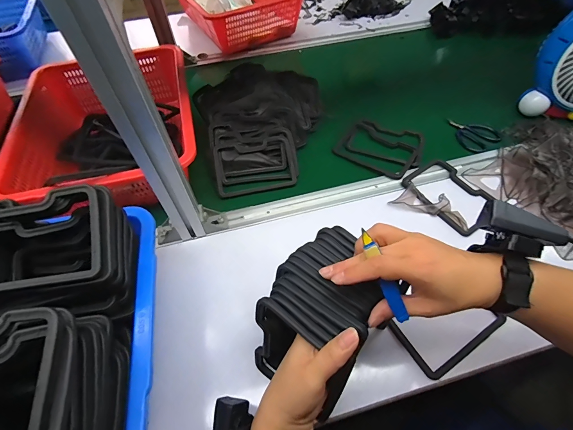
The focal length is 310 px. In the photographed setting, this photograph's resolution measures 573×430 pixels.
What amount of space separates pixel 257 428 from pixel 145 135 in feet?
1.068

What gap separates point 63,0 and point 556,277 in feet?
1.641

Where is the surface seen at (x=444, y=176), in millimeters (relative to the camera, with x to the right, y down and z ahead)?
(297, -73, 590)

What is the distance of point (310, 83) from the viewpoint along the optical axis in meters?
0.683

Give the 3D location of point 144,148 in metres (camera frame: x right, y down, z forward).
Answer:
(-0.164, -0.077, 0.363)

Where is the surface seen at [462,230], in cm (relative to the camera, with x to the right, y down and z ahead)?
(29.0, 2.6, 51.7)

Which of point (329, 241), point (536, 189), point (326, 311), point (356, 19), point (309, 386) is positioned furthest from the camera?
point (356, 19)

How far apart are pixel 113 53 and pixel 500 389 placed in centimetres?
97.4

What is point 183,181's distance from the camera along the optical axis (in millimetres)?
427

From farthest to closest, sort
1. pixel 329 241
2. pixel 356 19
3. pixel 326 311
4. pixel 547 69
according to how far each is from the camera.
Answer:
pixel 356 19, pixel 547 69, pixel 329 241, pixel 326 311

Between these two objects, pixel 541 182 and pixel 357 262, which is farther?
pixel 541 182

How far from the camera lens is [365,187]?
1.913 ft

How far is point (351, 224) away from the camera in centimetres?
56.6

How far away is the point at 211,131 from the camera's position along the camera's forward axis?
59.5 centimetres

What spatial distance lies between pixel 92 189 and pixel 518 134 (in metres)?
0.772

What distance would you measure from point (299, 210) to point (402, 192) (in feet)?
0.622

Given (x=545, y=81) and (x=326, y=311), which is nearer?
(x=326, y=311)

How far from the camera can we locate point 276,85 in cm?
62.3

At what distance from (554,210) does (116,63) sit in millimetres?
656

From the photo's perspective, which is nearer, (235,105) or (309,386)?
(309,386)

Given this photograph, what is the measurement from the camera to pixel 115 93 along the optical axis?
0.998ft

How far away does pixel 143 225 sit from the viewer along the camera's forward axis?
0.403 metres

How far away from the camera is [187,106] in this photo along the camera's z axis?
547 mm
